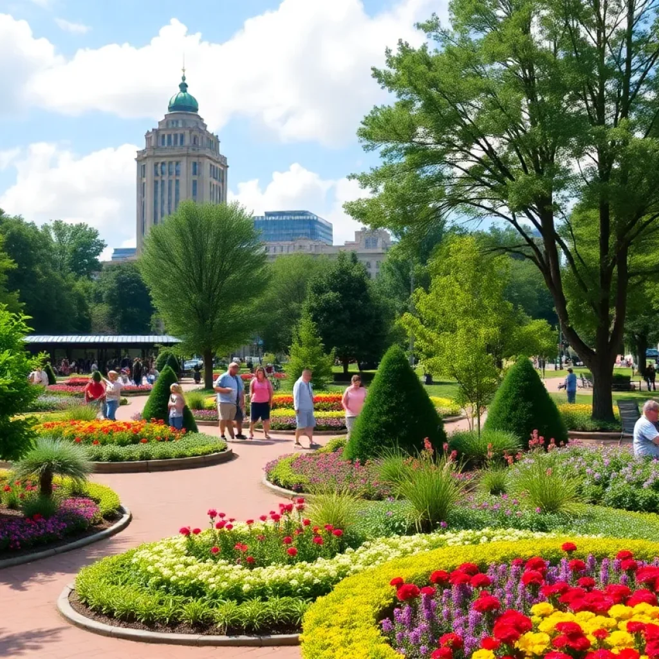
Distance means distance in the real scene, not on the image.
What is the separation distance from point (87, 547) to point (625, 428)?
12920 millimetres

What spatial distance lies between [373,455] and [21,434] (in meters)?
5.22

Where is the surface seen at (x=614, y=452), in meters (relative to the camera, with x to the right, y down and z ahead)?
(4.18, 1.80, 11.20)

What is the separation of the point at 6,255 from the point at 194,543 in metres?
48.4

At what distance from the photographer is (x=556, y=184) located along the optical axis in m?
18.8

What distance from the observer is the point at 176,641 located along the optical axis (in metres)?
5.61

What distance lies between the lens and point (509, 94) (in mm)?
19391

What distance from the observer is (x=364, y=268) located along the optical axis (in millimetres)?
52938

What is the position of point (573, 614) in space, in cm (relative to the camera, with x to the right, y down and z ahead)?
(146, 171, 458)

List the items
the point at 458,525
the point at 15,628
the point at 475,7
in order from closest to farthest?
the point at 15,628
the point at 458,525
the point at 475,7

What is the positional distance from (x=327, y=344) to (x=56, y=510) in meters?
39.1

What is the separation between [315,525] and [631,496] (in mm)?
4607

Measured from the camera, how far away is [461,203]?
21.8 meters

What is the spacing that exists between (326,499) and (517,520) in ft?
7.16

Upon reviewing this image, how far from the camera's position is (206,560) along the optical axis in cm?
695

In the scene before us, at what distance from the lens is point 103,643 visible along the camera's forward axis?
566 cm

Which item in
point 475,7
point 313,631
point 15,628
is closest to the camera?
point 313,631

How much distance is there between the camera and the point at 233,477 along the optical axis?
13.0 metres

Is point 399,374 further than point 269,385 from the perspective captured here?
No

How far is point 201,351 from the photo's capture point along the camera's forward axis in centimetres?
4038

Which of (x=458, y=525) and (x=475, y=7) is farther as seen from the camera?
(x=475, y=7)

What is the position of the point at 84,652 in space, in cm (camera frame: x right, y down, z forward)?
(-174, 230, 544)

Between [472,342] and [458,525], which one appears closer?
[458,525]
